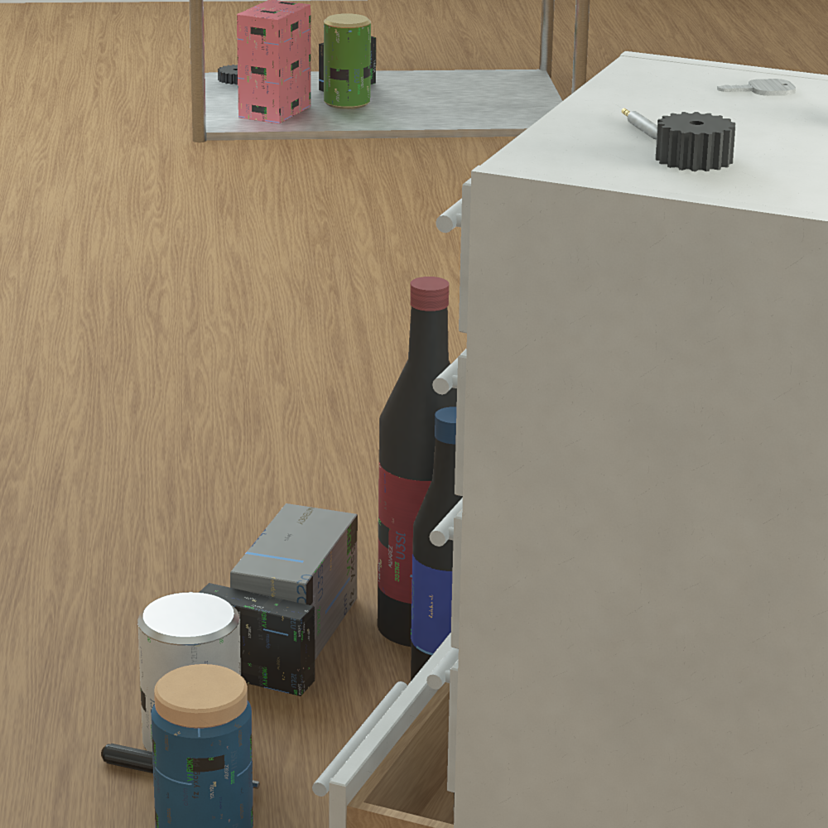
Input: How far is the plug @ [641, 122] away from the spot at [22, 152]?
1) 0.6 feet
2) 2.8 feet
3) 1.3 feet
4) 6.0 feet
Output: 4
Input: How far is the spot at [270, 207] away from the gear @ [695, 141]?
1) 2.8 feet
2) 5.3 feet
Output: 2
Input: How far is the spot at [363, 402] away from the box @ [272, 639]?
1) 7.0 feet
2) 1.0 feet
3) 1.9 feet
4) 3.6 feet
Output: 3
